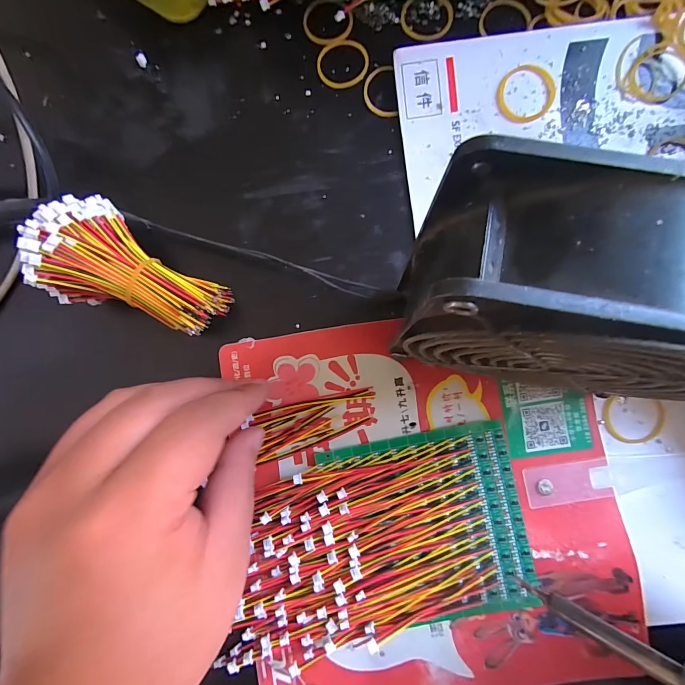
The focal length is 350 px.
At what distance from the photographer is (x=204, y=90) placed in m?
0.211

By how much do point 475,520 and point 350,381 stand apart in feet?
0.318

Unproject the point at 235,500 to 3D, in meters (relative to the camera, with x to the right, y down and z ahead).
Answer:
(-0.045, 0.066, 0.147)

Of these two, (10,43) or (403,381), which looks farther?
(10,43)

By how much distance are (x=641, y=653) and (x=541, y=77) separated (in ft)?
0.901

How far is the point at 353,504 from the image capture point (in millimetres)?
177

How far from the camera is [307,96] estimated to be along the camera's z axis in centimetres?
20.9

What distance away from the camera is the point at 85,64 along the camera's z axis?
214mm

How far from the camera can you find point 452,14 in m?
0.210

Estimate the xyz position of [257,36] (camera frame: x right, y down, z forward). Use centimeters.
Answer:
(-5.1, -18.5, 21.3)

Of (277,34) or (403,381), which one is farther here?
(277,34)

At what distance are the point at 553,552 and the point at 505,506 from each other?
0.033m

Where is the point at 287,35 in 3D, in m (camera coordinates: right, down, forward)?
(-0.033, -0.185, 0.212)

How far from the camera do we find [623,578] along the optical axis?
17.6 centimetres

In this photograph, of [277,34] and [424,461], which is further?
[277,34]

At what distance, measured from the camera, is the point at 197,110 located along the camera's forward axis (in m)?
0.209

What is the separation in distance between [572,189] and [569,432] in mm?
151

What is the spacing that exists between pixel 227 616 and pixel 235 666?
0.082 m

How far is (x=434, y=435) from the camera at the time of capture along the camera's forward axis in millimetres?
188

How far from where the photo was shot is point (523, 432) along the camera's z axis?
190mm

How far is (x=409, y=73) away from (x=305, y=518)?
249 millimetres
